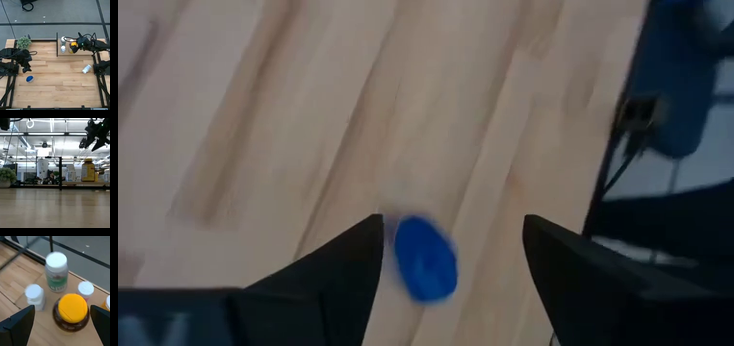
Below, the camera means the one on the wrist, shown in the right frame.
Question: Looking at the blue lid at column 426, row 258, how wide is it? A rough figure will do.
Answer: About 4cm, judging by the image.

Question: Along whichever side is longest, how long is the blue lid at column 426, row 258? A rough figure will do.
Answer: Somewhere around 6cm.

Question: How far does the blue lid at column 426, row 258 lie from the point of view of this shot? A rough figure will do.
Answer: It's roughly 21cm from the lens.

